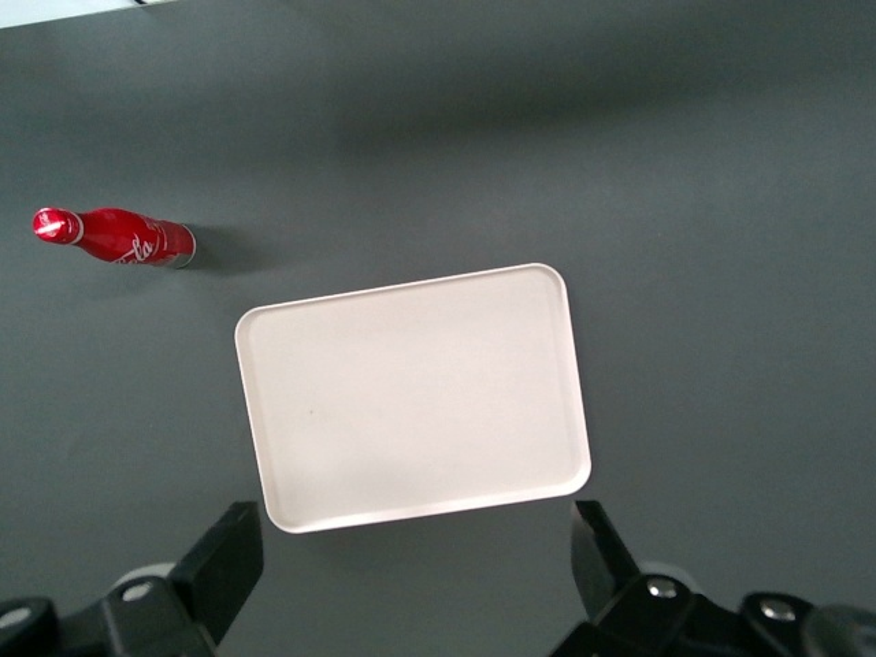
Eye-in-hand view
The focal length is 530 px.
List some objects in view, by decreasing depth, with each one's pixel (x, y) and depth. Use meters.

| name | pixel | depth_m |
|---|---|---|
| white rectangular tray | [460, 392] | 0.595 |
| red bottle | [108, 234] | 0.467 |

